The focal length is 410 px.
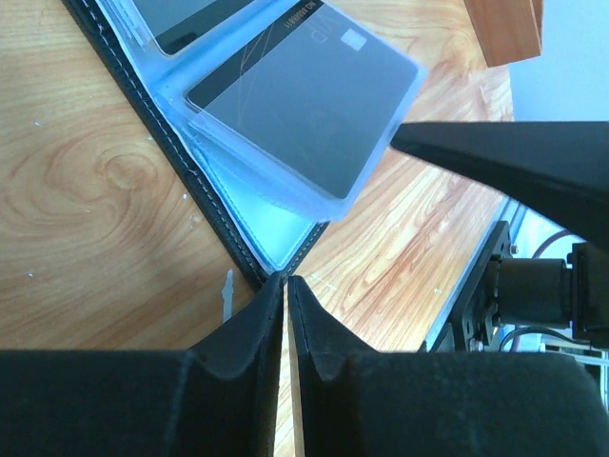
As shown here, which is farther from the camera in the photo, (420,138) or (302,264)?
(302,264)

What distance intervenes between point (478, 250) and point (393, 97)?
0.288 m

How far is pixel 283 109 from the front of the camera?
12.7 centimetres

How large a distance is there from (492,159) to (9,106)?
0.124 meters

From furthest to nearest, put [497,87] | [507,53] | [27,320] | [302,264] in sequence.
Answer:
[497,87] → [507,53] → [302,264] → [27,320]

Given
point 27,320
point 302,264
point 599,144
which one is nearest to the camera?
point 27,320

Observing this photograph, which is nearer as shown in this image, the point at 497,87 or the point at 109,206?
the point at 109,206

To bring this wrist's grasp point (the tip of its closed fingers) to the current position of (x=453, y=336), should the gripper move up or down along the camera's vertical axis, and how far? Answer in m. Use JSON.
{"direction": "down", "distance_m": 0.066}

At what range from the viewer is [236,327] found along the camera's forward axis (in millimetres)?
95

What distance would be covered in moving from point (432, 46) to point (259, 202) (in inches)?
9.31

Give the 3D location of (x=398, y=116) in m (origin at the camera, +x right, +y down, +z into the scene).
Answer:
(0.032, -0.039, 0.144)

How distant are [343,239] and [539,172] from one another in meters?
0.099

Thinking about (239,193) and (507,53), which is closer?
(239,193)

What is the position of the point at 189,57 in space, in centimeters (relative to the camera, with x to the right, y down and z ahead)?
(-3.4, -5.1, 12.1)

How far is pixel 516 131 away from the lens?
13.7 cm

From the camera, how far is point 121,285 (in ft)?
0.350

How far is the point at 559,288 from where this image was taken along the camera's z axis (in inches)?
13.77

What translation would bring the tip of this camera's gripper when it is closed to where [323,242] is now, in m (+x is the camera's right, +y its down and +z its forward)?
(0.016, -0.014, 0.036)

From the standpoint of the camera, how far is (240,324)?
0.098m

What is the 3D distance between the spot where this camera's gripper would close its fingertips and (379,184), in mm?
106

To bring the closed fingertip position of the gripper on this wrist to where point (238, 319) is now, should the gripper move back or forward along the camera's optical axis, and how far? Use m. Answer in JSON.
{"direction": "back", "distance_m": 0.048}

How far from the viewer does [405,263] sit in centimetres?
25.8

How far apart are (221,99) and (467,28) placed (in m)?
0.349

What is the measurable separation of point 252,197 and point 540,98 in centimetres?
59.7

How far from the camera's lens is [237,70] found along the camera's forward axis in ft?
0.421

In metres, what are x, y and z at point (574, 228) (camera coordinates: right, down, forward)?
(0.071, 0.000, 0.111)

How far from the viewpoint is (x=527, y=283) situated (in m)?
0.364
